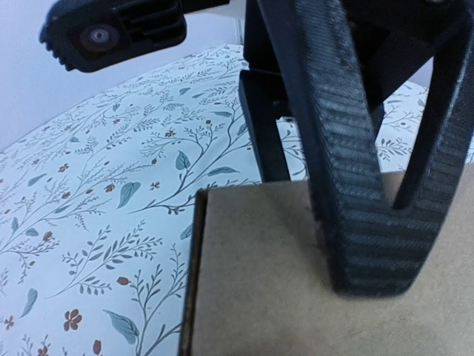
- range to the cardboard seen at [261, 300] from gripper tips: 6.5 cm
